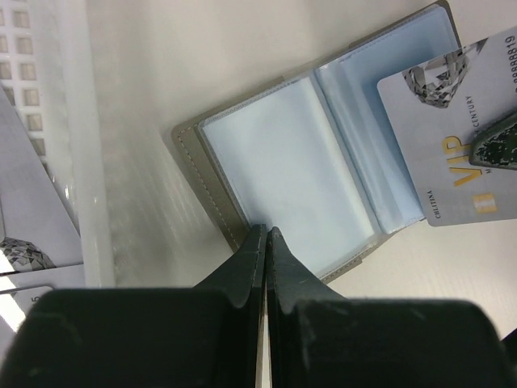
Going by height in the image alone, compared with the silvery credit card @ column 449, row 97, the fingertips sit lower.
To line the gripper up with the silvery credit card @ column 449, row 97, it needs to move 7.6cm to the right.
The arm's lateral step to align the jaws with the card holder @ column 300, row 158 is 1.7cm to the right.
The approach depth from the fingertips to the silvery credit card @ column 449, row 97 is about 3.4cm.
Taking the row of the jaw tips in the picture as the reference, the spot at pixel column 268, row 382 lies below it.
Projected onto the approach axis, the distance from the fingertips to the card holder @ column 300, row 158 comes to 3.2cm.
